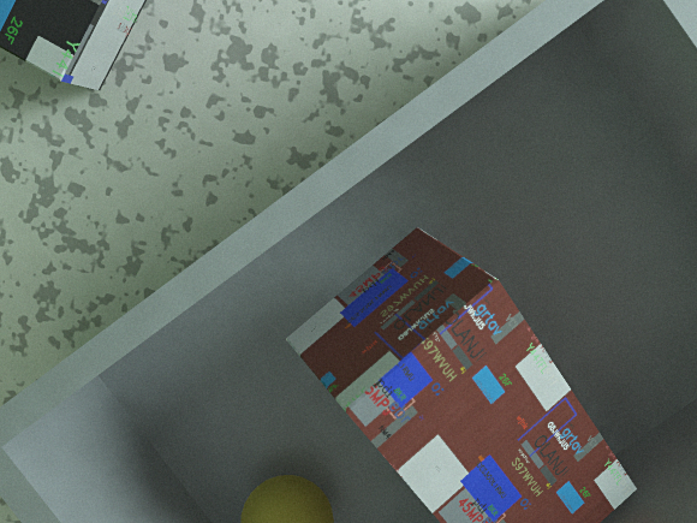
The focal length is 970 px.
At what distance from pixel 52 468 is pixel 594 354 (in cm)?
24.6

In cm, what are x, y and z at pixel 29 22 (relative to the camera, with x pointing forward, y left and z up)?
(39.3, 12.9, 9.7)

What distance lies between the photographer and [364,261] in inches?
17.80

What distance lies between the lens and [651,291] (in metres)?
0.45

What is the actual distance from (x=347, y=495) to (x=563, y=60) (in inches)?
8.98

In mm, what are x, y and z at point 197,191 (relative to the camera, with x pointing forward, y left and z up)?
(455, 71, 33)

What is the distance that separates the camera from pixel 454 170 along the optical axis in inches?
17.57

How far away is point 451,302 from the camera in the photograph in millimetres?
344

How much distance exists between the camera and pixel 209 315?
0.46m

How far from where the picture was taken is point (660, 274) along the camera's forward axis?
17.64 inches

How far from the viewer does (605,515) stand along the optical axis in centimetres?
39.8

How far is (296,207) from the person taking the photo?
0.33m

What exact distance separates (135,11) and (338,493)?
244 mm

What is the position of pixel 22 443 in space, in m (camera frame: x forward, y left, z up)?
(0.361, 0.121, -0.068)

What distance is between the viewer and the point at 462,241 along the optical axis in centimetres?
45.0
